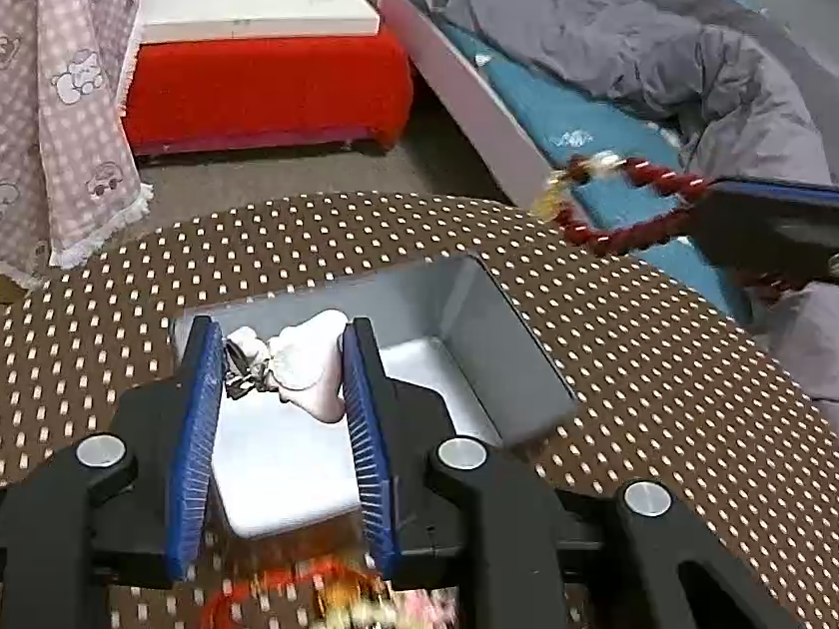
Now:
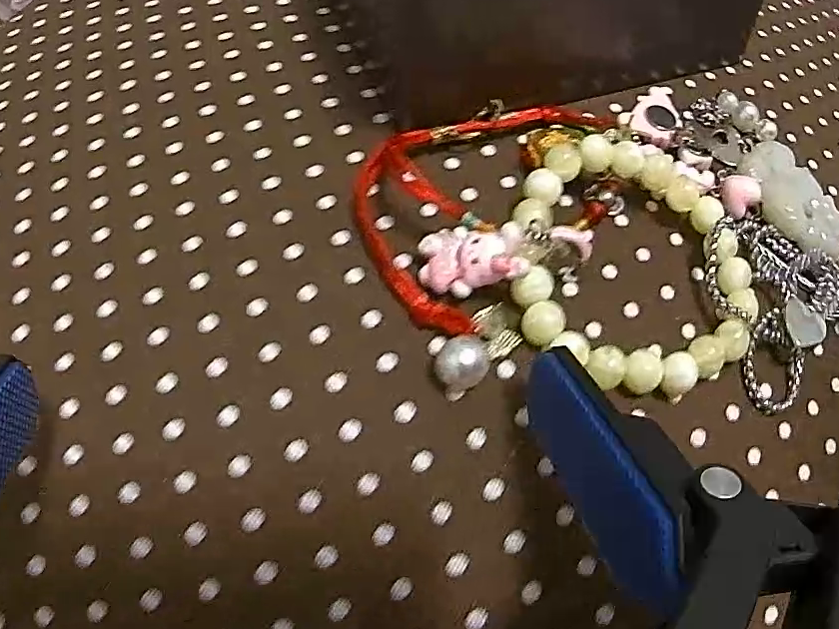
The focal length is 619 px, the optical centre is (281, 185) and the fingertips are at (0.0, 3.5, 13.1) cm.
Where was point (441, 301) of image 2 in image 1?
out of view
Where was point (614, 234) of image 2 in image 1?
out of view
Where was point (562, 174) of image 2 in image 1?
out of view
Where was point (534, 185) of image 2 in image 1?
out of view
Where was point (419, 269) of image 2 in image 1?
out of view
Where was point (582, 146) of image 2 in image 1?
[352, 610]
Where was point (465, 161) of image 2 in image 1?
[275, 603]
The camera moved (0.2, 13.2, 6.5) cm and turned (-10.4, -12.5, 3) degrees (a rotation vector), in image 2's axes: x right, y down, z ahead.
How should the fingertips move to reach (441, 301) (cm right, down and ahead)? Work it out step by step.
Same point in image 1: out of view, so can't triangulate
Estimated depth ≈ 13.6 cm
Right of the camera = (x − centre x) × depth ÷ focal length = (441 − 281) × 13.6 ÷ 619 = 3.5 cm
Down from the camera = (y − centre y) × depth ÷ focal length = (301 − 185) × 13.6 ÷ 619 = 2.5 cm
From the fingertips = (right, down, depth) − fingertips = (3.5, 2.5, 13.6) − (0.0, 3.5, 13.1) = (3.5, -1.0, 0.5) cm
Between the fingers? maybe
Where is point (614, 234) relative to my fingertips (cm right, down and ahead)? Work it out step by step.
Same point in image 1: out of view, so can't triangulate
Estimated depth ≈ 14.0 cm
Right of the camera ≈ 8.4 cm
Down from the camera ≈ 1.2 cm
From the fingertips = (right, down, depth) − fingertips = (8.4, 1.2, 14.0) − (0.0, 3.5, 13.1) = (8.4, -2.3, 0.9) cm
Between the fingers? no
